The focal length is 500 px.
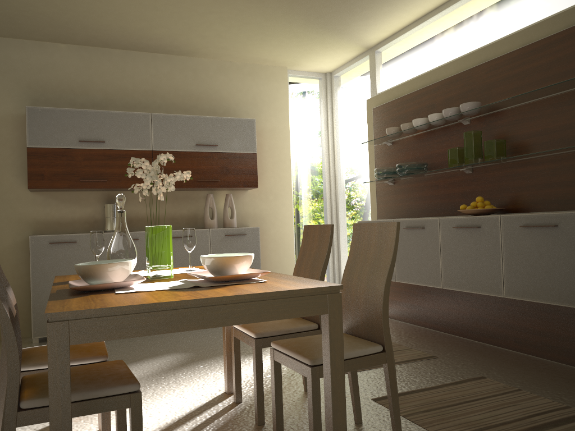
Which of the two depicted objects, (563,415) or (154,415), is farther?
(154,415)

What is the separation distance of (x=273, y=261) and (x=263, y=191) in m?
0.85

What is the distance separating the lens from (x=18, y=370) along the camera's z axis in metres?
1.64

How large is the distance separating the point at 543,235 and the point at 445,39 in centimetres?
229

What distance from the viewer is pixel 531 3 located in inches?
147

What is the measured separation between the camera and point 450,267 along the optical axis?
3887 millimetres

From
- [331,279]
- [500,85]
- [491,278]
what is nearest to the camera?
[491,278]

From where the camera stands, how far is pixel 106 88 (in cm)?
533

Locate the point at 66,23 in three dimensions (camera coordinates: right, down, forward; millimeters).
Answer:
(-2074, -1805, 4673)

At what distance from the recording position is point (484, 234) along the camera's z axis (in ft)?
11.7

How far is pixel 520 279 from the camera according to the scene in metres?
3.29

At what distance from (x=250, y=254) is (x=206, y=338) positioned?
2.76 m

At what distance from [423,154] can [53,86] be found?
3.78m

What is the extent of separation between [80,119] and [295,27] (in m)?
2.31

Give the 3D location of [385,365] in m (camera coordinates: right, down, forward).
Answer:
(0.44, 0.67, 2.23)

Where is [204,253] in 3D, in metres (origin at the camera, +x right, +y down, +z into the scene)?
(-0.89, 0.41, 5.35)

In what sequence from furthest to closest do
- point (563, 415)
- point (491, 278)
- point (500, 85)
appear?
point (500, 85)
point (491, 278)
point (563, 415)

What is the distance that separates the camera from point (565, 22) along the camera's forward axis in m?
3.36

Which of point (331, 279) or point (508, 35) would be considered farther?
point (331, 279)

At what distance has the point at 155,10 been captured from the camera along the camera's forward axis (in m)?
4.47

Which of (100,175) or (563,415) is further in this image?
(100,175)

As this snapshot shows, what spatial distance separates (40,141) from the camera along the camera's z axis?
4748 mm

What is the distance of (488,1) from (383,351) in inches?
129
